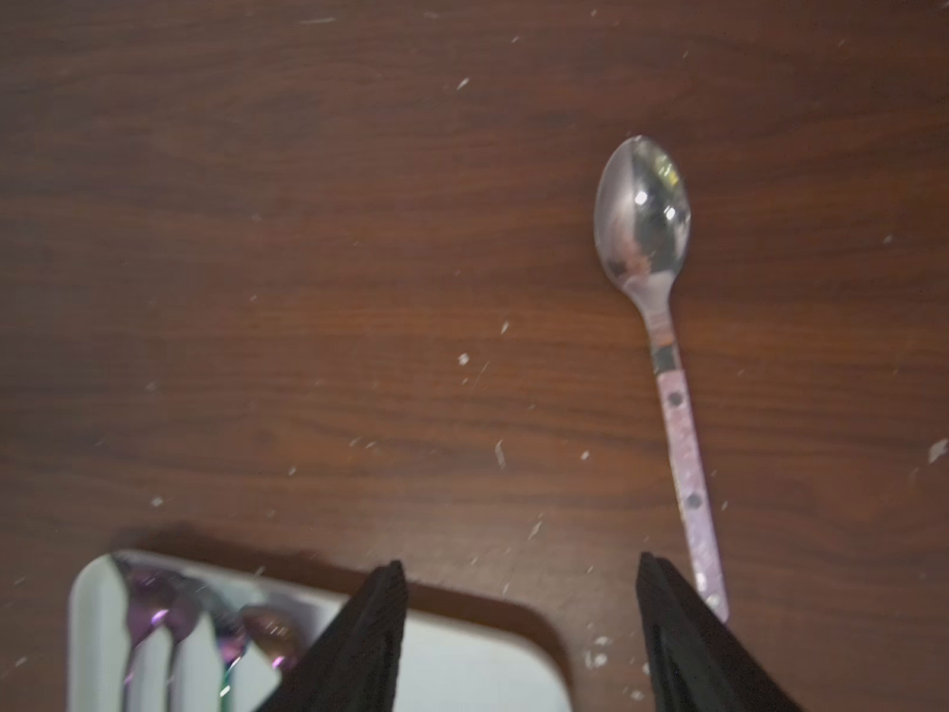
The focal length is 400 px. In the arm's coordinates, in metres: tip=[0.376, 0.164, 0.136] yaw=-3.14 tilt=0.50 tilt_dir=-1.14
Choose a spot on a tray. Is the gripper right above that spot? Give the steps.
Tray: at (475, 666)
Where the gripper would land: (551, 459)
Offset right in the picture ≈ -0.039 m
Offset up in the picture ≈ -0.104 m
Picture right, in the arm's axes = (cos(yaw), sin(yaw)) = (cos(-3.14), sin(-3.14)) = (-1.000, -0.002)
Picture up, in the arm's axes = (-sin(yaw), cos(yaw)) = (0.002, -1.000)
Move = offset right × picture right + offset up × picture up = -0.039 × (-1.000, -0.002) + (-0.104) × (0.002, -1.000) = (0.039, 0.104) m
Target = tip + move = (0.376, 0.164) + (0.039, 0.104) = (0.415, 0.268) m
Distance to move = √(0.039² + 0.104²) = 0.111 m
Lined up (within 0.02 m)? 0.111 ≥ 0.02, so no
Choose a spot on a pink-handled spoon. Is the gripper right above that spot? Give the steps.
Pink-handled spoon: at (668, 345)
Where the gripper would land: (551, 459)
Offset right in the picture ≈ 0.054 m
Offset up in the picture ≈ 0.055 m
Picture right, in the arm's axes = (cos(yaw), sin(yaw)) = (cos(-3.14), sin(-3.14)) = (-1.000, -0.002)
Picture up, in the arm's axes = (-sin(yaw), cos(yaw)) = (0.002, -1.000)
Move = offset right × picture right + offset up × picture up = 0.054 × (-1.000, -0.002) + 0.055 × (0.002, -1.000) = (-0.054, -0.055) m
Target = tip + move = (0.376, 0.164) + (-0.054, -0.055) = (0.322, 0.109) m
Distance to move = √((-0.054)² + (-0.055)²) = 0.077 m
Lined up (within 0.02 m)? 0.077 ≥ 0.02, so no
